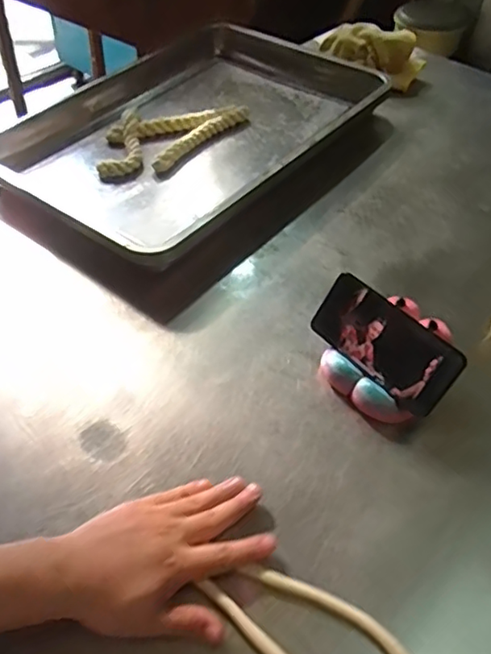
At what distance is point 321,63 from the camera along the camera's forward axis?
1.15 meters

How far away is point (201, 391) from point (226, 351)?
6.7 centimetres

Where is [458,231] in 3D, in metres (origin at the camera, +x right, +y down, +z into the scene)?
(0.293, -0.132, 0.837)

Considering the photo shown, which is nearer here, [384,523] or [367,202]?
[384,523]

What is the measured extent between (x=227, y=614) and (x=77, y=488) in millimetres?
180

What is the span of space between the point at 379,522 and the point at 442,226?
46.6cm

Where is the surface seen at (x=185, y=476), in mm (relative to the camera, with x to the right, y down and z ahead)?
(-59, 145, 560)

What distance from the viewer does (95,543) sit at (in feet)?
1.49

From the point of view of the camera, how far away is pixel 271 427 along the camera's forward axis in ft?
1.97

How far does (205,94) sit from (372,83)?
308 mm

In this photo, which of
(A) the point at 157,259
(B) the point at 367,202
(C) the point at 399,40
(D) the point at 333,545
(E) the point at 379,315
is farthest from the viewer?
(C) the point at 399,40

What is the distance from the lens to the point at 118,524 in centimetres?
47.6

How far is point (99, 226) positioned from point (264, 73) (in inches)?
21.37

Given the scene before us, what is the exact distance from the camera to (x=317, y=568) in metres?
0.51

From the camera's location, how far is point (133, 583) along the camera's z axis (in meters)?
0.44

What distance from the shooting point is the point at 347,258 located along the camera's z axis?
793 millimetres

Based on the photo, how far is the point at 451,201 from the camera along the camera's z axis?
2.892ft

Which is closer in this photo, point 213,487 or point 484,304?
point 213,487

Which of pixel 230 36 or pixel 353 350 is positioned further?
pixel 230 36

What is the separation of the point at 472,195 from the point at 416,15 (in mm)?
2067

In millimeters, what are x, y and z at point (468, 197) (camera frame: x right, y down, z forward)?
(327, -190, 891)

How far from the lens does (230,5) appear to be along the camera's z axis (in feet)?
5.09

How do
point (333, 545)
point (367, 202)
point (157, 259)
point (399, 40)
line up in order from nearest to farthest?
1. point (333, 545)
2. point (157, 259)
3. point (367, 202)
4. point (399, 40)
